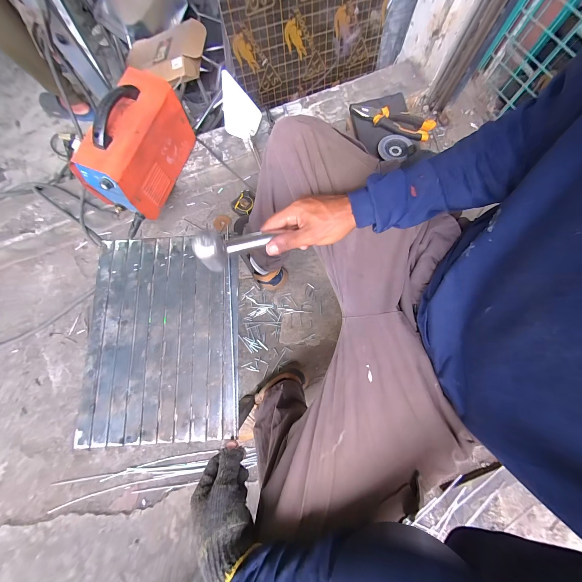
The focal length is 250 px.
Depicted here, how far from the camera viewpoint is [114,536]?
697 mm

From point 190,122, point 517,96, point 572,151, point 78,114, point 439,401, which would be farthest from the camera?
point 78,114

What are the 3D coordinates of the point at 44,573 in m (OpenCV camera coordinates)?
(-0.679, 0.776, 0.686)

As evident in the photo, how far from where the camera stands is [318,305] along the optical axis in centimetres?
82.8

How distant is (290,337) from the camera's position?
80.6 cm

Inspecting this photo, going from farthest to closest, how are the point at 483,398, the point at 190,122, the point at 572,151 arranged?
the point at 190,122, the point at 483,398, the point at 572,151

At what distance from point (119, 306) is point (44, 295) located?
666 millimetres

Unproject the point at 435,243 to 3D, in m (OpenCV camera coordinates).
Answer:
(0.221, -0.073, 0.383)

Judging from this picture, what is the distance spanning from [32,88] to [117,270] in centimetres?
177.0

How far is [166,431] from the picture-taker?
38.8cm

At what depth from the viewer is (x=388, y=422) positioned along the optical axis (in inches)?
13.15

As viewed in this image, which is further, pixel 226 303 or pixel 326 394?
pixel 226 303

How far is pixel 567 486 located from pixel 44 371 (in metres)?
1.16

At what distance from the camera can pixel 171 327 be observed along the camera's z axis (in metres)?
0.43

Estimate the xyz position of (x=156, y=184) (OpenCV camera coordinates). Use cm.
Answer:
(-39.3, -31.3, 73.1)

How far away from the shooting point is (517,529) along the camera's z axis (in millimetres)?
671

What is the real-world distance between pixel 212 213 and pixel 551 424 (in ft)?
3.07

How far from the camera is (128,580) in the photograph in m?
0.67

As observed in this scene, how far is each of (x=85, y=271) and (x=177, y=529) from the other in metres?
0.85

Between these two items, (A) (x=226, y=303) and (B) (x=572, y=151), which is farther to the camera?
(A) (x=226, y=303)

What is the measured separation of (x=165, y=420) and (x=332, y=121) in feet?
3.30

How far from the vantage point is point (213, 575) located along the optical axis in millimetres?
266

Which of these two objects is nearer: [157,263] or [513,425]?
[513,425]
